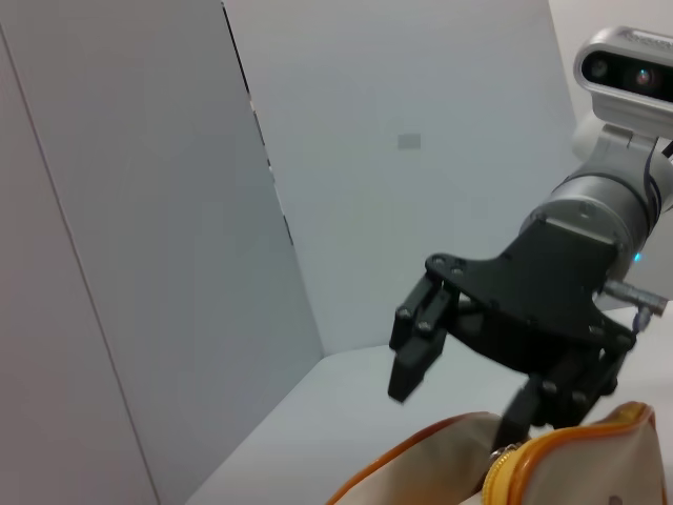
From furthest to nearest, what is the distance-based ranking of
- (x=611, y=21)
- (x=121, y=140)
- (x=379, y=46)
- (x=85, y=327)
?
(x=379, y=46) → (x=611, y=21) → (x=121, y=140) → (x=85, y=327)

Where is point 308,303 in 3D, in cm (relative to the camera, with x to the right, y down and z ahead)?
(-3.0, 7.0, 93.3)

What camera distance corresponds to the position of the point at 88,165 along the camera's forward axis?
1.912 feet

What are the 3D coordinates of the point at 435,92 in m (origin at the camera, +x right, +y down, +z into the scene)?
(0.135, -0.208, 0.818)

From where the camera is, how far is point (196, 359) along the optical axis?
65.7cm

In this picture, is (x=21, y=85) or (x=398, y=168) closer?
(x=21, y=85)

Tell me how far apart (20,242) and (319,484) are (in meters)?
0.31

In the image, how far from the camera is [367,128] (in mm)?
857

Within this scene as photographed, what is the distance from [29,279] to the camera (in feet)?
1.61

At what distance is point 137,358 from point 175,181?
8.34 inches

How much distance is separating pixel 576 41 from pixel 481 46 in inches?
4.28

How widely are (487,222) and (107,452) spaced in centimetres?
53.1

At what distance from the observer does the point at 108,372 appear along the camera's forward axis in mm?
542

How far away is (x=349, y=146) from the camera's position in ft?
2.86

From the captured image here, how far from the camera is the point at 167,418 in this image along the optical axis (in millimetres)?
596

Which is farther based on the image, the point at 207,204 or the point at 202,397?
the point at 207,204

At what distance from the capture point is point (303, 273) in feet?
3.05

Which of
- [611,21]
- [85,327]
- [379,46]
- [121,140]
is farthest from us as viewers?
[379,46]

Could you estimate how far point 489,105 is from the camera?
0.80m

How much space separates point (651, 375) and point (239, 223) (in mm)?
483

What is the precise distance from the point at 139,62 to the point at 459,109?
387 millimetres

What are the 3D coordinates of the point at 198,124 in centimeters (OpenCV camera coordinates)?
(-15.7, -15.7, 77.2)

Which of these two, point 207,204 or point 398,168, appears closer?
point 207,204
